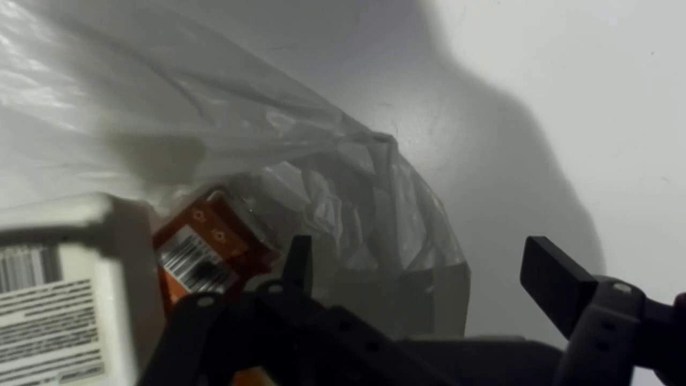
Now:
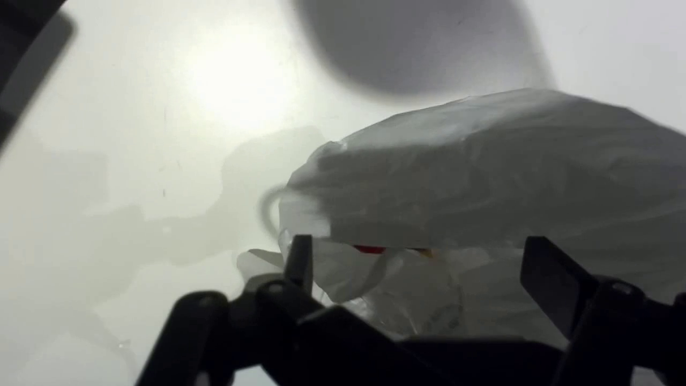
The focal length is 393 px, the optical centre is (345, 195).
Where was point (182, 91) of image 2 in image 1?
out of view
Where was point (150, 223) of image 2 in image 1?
out of view
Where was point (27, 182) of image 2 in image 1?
out of view
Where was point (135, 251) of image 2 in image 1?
out of view
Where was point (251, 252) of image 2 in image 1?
out of view
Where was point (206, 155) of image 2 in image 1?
out of view
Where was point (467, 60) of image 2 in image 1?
out of view
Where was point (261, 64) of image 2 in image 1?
out of view
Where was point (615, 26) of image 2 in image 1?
out of view
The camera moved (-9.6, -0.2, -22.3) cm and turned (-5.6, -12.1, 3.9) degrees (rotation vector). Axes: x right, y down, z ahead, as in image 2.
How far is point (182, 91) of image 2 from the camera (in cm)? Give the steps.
Same point in image 1: out of view, so can't triangulate
Estimated depth ≈ 39.3 cm
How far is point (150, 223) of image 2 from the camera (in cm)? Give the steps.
Same point in image 1: out of view, so can't triangulate
Estimated depth ≈ 41.4 cm
